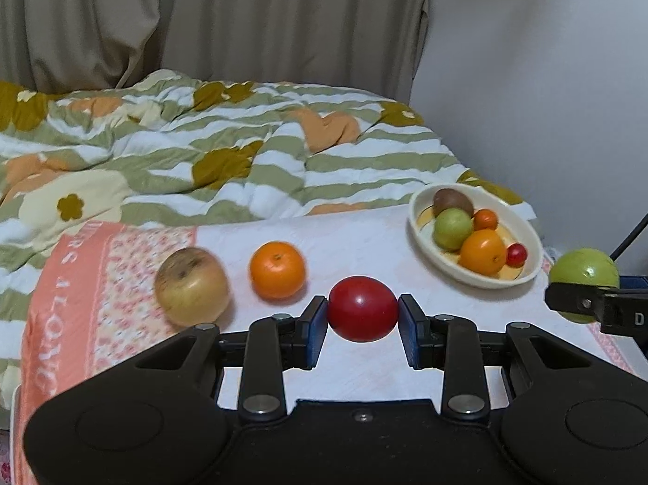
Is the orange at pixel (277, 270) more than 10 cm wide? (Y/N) N.
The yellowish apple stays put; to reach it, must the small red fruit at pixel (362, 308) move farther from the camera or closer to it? farther
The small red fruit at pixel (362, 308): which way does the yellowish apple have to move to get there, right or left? right
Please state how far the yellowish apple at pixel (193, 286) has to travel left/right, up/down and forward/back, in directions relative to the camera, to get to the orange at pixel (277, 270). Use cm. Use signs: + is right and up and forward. 5.9, 0.8, 5.9
